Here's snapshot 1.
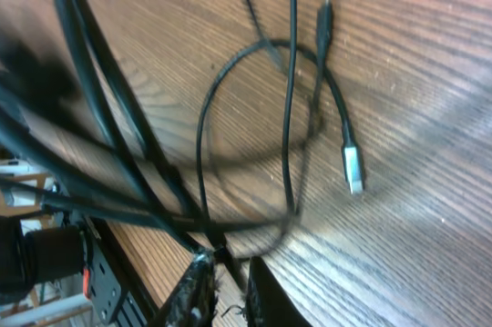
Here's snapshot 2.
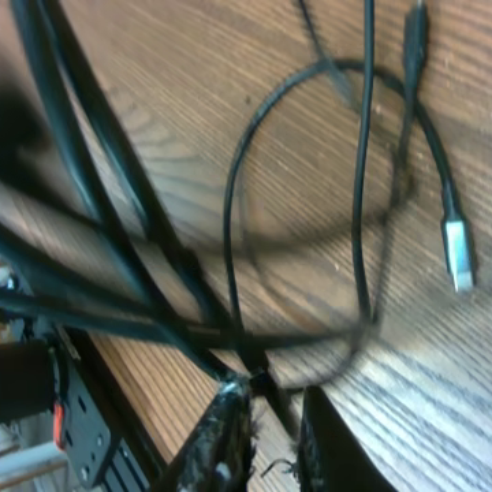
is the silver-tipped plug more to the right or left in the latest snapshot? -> Right
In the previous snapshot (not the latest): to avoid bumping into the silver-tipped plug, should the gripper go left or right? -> Left
